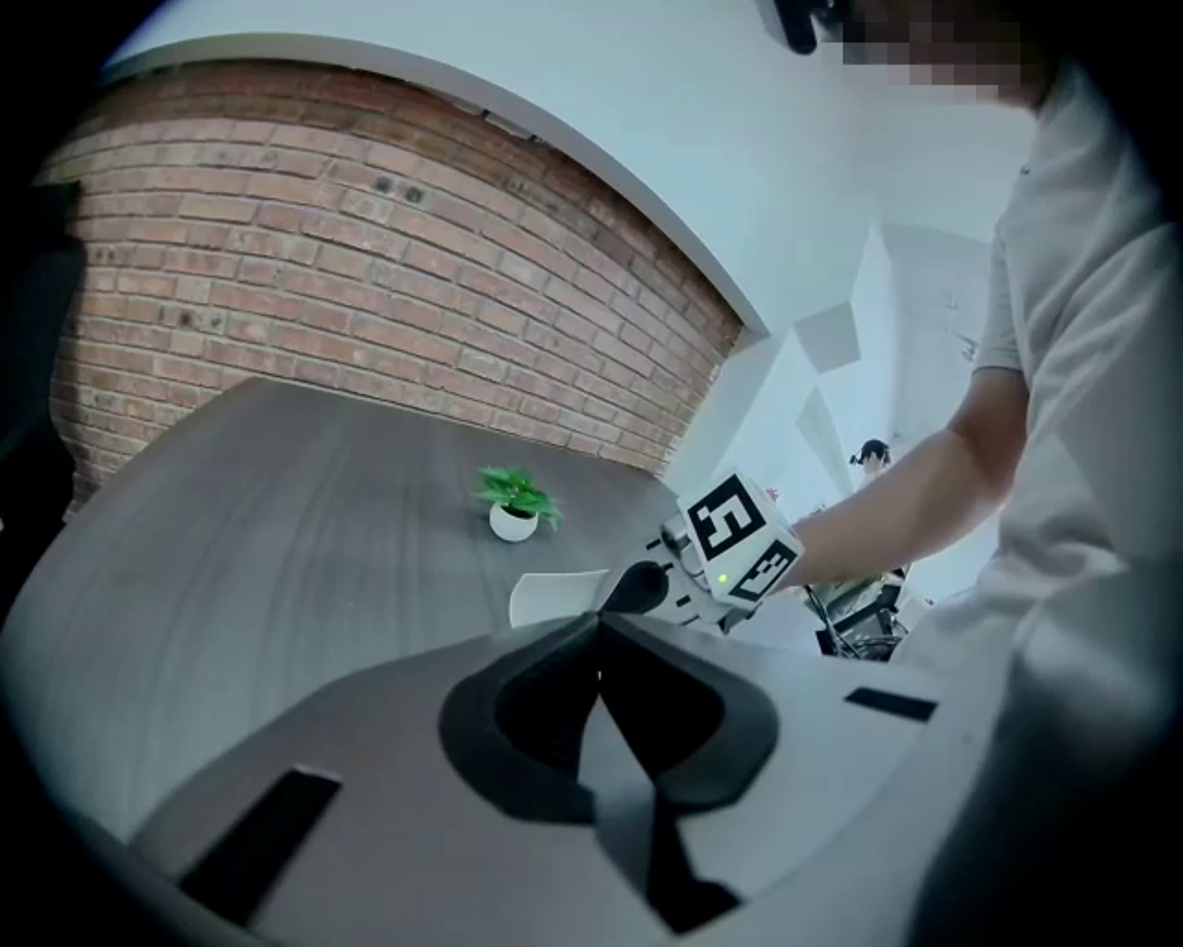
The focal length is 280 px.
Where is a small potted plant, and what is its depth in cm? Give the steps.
Pixel: (520, 504)
Edge pixels: (504, 468), (530, 533)
Span in pixels = √((530 − 504)² + (533 − 468)²) = 70 px
Physical span ≈ 9.1 cm
Depth = focal length × physical span / span in pixels = 280 × 9.1 / 70 = 36.4 cm
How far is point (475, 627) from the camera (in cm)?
22.3
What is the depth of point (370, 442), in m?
0.394
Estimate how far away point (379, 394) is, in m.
0.538
